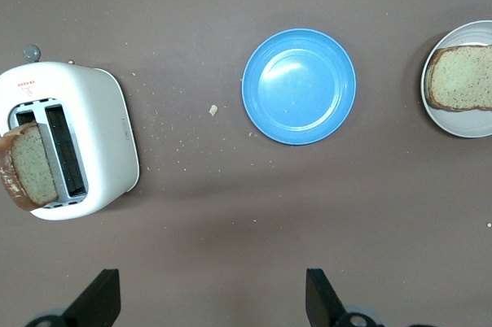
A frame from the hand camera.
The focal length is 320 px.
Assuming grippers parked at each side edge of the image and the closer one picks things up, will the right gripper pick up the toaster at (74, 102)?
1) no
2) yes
1
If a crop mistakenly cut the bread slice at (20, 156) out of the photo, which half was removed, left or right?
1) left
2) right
1
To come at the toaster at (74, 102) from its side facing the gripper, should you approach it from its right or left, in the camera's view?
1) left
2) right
2
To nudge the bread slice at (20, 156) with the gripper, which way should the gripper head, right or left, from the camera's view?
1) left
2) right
1
